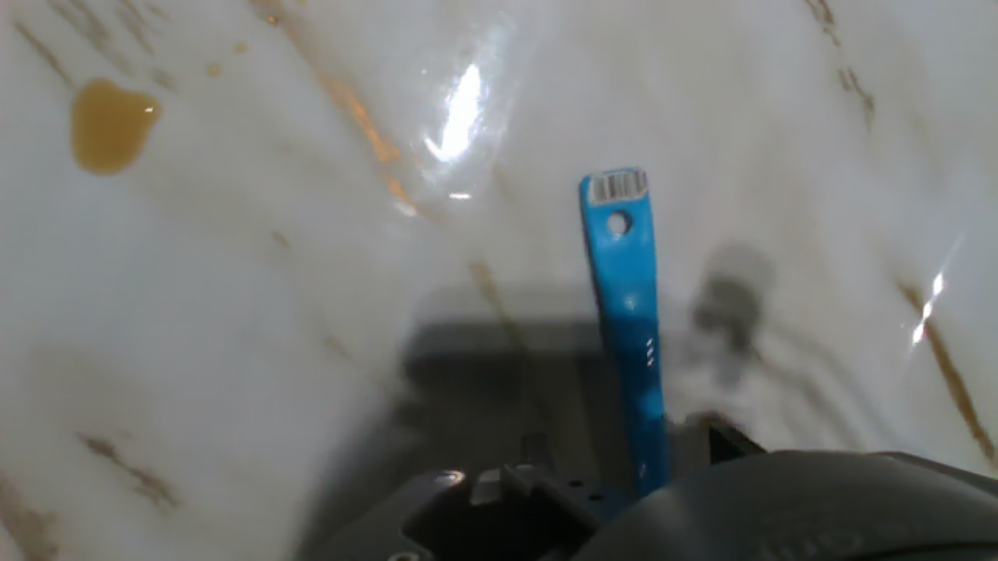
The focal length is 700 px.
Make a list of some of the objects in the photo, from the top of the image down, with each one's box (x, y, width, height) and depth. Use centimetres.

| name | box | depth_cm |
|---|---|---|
| brown liquid spill | [72, 78, 89, 97] | 25.7 |
| brown liquid spill | [897, 282, 101, 186] | 29.4 |

